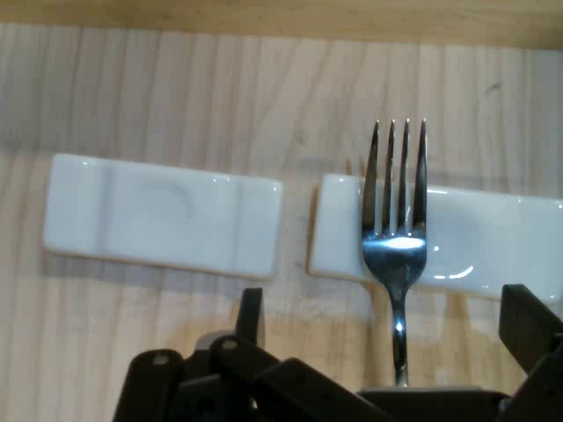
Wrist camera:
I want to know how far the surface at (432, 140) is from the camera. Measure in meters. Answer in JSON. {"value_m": 0.248}
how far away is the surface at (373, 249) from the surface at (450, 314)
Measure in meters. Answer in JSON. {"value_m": 0.049}
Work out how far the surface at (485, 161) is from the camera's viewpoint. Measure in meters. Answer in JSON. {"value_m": 0.245}
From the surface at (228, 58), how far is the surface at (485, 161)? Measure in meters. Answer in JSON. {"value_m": 0.131}
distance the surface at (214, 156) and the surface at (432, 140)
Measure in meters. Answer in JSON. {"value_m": 0.102}
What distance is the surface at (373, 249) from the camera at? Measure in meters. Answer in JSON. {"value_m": 0.218}
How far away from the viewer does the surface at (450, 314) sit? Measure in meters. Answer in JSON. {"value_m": 0.233}
